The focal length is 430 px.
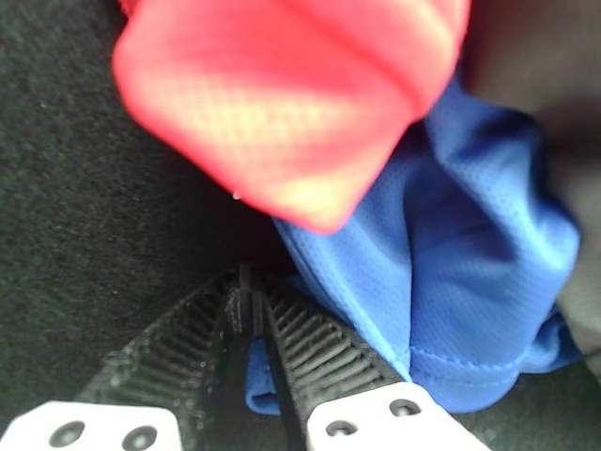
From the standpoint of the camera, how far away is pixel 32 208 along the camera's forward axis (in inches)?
5.77

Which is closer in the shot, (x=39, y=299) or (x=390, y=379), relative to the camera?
(x=390, y=379)

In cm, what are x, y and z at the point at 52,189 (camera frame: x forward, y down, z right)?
(14.5, -1.0, -8.0)

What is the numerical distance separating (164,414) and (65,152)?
0.341ft

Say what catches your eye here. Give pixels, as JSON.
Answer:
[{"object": "blue shirt", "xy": [459, 282]}]

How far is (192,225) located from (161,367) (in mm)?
63

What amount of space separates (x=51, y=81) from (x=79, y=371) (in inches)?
3.97

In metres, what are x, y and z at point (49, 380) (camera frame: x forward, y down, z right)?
(0.154, 0.058, -0.087)

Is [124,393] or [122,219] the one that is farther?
[122,219]

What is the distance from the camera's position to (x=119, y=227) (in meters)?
0.145

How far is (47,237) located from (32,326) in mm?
33

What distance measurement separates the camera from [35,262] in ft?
0.488

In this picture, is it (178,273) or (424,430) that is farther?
(178,273)

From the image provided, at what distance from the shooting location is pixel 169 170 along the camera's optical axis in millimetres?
141

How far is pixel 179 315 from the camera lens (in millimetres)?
103

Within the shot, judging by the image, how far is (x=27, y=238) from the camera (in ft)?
0.486

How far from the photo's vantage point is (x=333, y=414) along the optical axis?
0.076 meters

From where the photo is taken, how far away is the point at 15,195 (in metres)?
0.146
